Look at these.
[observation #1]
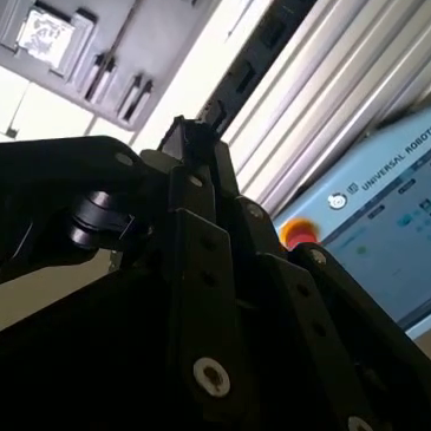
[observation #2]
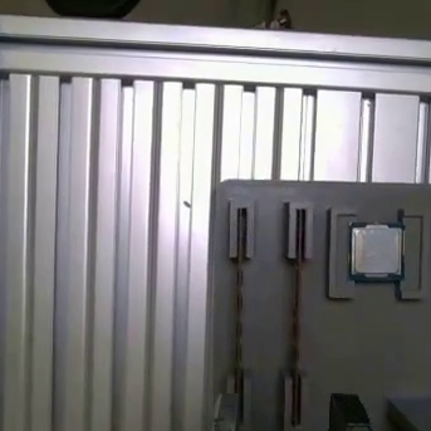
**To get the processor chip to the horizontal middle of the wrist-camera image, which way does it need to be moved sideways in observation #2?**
Left.

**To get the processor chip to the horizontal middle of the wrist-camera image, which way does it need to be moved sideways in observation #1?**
Right.

